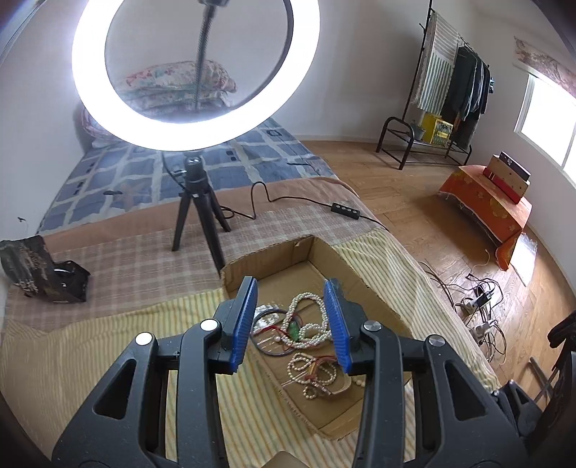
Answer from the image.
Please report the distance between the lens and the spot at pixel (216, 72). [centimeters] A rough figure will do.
It's about 18 centimeters away.
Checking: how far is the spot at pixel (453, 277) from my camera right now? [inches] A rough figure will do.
Estimated at 33 inches.
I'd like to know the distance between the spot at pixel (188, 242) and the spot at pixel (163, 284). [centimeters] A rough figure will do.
10 centimeters
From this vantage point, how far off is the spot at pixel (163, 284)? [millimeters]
Maybe 315 millimeters.
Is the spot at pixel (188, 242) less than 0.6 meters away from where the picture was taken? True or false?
True.
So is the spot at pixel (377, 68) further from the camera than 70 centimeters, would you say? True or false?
True.
